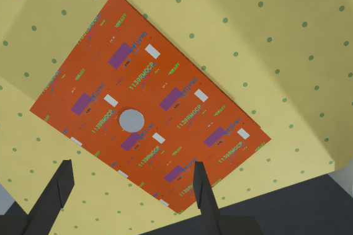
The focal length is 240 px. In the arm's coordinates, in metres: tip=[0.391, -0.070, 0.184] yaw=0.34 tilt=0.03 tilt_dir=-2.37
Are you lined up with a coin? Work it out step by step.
Coin: at (131, 120)
Going straight down, the gripper lands at: (145, 107)
Offset right in the picture ≈ -0.013 m
Offset up in the picture ≈ -0.013 m
Picture right, in the arm's axes = (cos(yaw), sin(yaw)) = (cos(0.34), sin(0.34)) = (0.943, 0.333)
Picture up, in the arm's axes = (-sin(yaw), cos(yaw)) = (-0.333, 0.943)
Move = offset right × picture right + offset up × picture up = -0.013 × (0.943, 0.333) + (-0.013) × (-0.333, 0.943) = (-0.008, -0.017) m
New position = tip + move = (0.391, -0.070) + (-0.008, -0.017) = (0.383, -0.087) m
Length of the move = √((-0.008)² + (-0.017)²) = 0.019 m
Lined up (within 0.02 m)? 0.019 < 0.02, so yes
